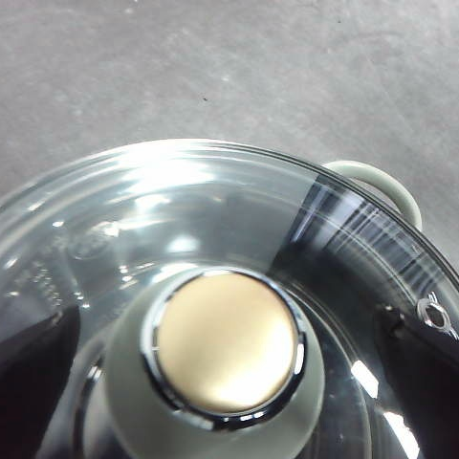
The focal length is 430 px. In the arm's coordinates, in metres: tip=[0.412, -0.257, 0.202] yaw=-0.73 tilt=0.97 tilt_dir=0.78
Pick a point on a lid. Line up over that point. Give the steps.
Lid: at (130, 217)
Spot straight below the gripper: (227, 317)
Gap right in the picture ≈ -0.046 m
Gap up in the picture ≈ 0.083 m
Picture right, in the arm's axes = (cos(yaw), sin(yaw)) = (cos(-0.73), sin(-0.73)) = (0.745, -0.667)
Picture up, in the arm's axes = (-sin(yaw), cos(yaw)) = (0.667, 0.745)
Move = gap right · picture right + gap up · picture up = -0.046 · (0.745, -0.667) + 0.083 · (0.667, 0.745) = (0.021, 0.093) m
Goal = tip + move = (0.412, -0.257) + (0.021, 0.093) = (0.433, -0.164) m
Length of the move = √(0.021² + 0.093²) = 0.095 m
Lined up to begin with (within 0.02 m)? 0.095 ≥ 0.02, so no
